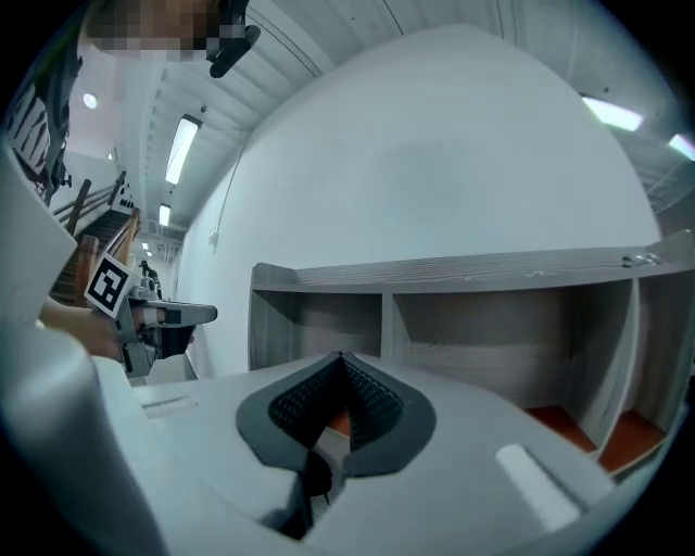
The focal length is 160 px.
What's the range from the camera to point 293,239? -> ~49.3 centimeters
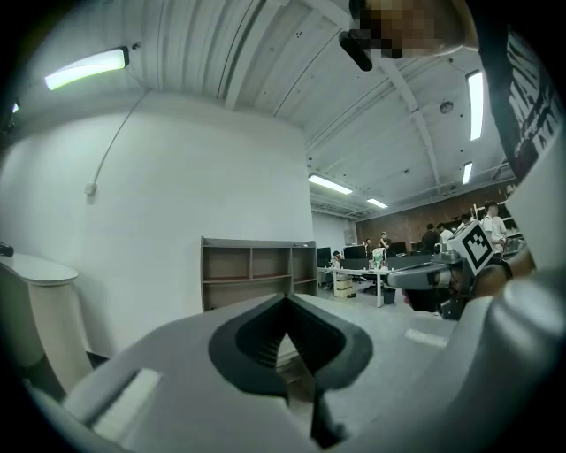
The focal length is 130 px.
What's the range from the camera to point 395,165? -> ~207.3 centimeters
